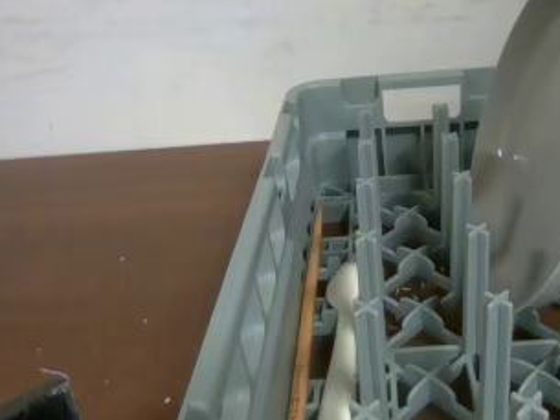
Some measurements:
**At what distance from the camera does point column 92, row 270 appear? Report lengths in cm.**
46.8 cm

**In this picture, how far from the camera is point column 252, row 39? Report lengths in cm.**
59.3 cm

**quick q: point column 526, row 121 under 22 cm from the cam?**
No

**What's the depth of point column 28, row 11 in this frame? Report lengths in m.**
0.611 m

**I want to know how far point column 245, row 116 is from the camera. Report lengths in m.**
0.635 m

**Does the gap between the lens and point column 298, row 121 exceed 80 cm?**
No

